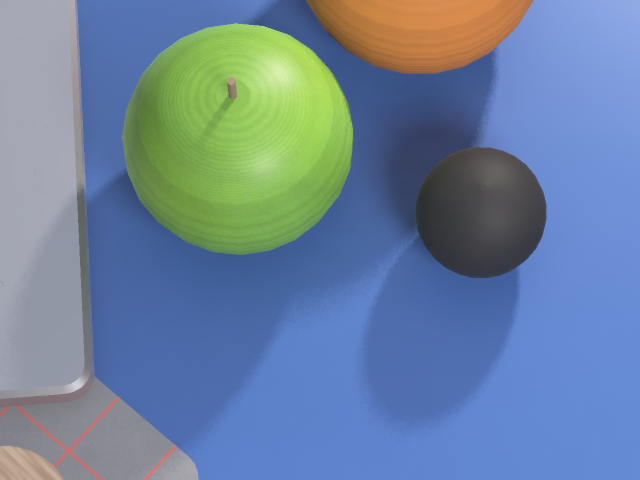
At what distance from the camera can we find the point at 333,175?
74.6cm

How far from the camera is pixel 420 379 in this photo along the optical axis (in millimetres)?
767

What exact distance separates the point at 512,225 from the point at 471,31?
6.0 centimetres

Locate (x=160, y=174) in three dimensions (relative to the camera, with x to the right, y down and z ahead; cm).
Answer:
(-4.7, -1.9, 73.8)

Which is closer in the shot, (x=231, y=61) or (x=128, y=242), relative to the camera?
(x=231, y=61)

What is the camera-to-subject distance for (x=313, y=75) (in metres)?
0.744

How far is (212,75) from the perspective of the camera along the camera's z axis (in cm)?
73.5

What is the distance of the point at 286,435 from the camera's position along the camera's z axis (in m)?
0.761

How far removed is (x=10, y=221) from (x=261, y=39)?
9.9cm

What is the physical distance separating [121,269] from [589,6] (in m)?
0.174

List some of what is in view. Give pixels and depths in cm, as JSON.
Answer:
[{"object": "ball", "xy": [481, 212], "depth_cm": 74.5}]

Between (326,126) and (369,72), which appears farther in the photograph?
(369,72)

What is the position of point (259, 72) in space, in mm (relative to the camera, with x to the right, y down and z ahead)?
(-18, -49, 736)

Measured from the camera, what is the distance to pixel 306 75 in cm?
74.1

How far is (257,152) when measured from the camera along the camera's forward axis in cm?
72.9

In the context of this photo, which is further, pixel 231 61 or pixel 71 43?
pixel 71 43

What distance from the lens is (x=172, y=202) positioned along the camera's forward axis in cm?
74.0

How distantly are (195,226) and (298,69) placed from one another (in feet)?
0.182
